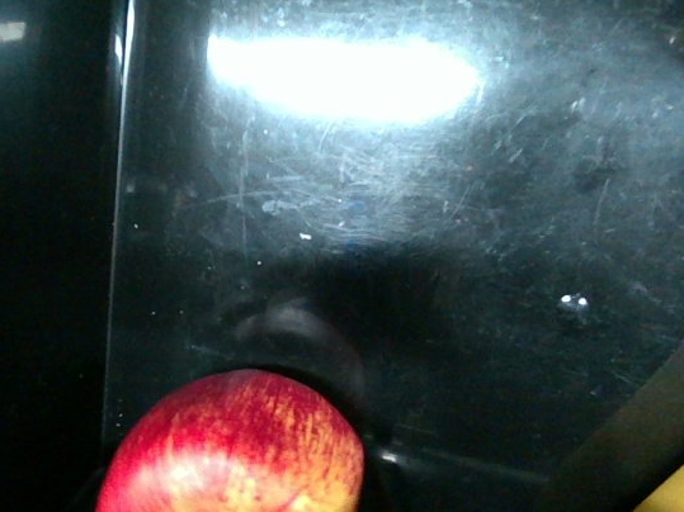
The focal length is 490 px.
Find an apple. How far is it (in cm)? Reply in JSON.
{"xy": [229, 494], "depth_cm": 10.8}
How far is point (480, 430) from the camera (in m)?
0.159
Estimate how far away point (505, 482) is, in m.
0.162
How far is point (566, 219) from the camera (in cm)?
14.1
